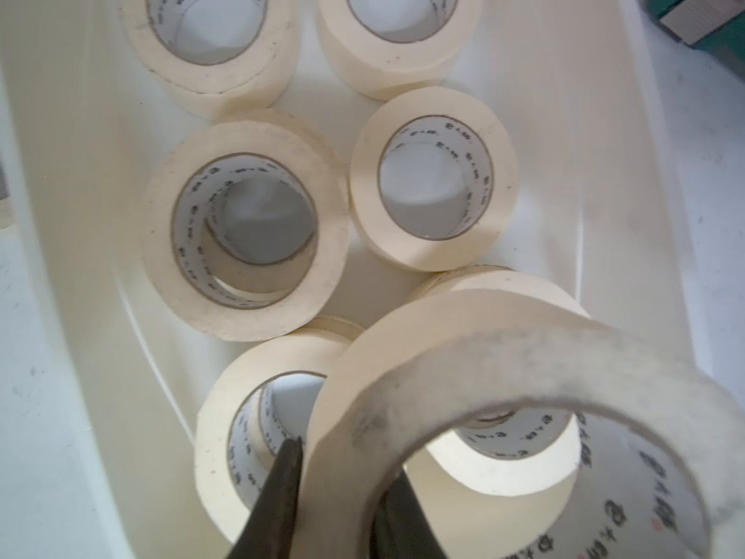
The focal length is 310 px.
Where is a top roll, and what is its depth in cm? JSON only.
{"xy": [387, 61], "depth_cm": 21.0}
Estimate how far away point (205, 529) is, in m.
0.184
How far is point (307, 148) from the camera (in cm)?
17.0
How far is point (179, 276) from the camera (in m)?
0.169
